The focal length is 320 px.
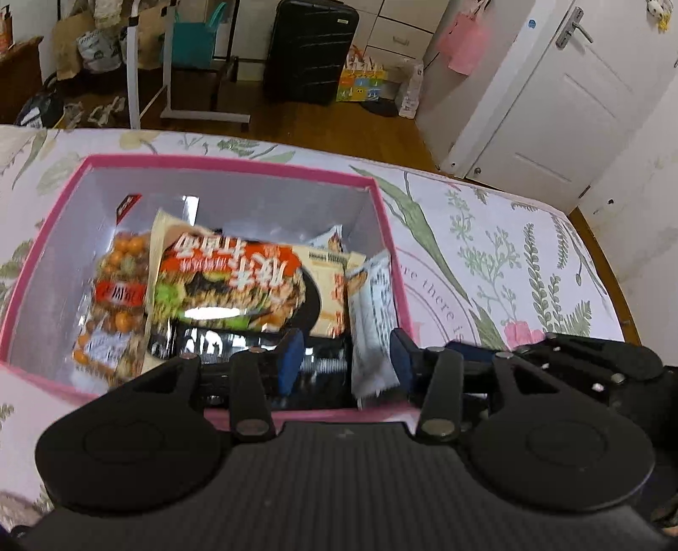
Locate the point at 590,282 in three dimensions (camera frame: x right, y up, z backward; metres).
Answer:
(0.483, -0.038, -0.480)

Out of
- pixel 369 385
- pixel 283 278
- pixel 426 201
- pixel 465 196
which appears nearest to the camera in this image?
pixel 369 385

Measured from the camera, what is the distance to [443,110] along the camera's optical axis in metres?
1.356

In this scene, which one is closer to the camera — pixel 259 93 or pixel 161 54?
pixel 161 54

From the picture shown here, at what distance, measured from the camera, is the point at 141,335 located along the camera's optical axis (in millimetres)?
206

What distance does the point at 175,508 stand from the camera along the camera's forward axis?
0.114 feet

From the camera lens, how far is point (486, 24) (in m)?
0.976

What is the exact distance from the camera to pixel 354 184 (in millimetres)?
290

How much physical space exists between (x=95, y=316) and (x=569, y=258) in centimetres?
72.0

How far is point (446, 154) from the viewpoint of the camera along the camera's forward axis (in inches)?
52.73

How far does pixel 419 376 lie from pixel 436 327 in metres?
0.251

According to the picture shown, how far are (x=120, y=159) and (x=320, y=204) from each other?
20.3 centimetres

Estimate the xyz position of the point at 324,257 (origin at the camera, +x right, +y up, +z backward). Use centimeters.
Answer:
(-1.4, 0.4, -25.2)

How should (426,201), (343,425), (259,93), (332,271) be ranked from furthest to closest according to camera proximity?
(259,93) → (426,201) → (332,271) → (343,425)

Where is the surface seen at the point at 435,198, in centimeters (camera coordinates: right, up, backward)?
(15.0, 10.4, -48.9)

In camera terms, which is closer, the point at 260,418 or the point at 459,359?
the point at 260,418

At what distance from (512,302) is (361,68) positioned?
4.863 ft

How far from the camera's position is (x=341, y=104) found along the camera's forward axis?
151.3cm

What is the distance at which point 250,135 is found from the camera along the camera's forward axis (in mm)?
1152

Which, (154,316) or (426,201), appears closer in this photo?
(154,316)

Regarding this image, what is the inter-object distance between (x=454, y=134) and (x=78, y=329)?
145.5 centimetres

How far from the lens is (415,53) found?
1436mm

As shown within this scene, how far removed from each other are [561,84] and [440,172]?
0.735 m
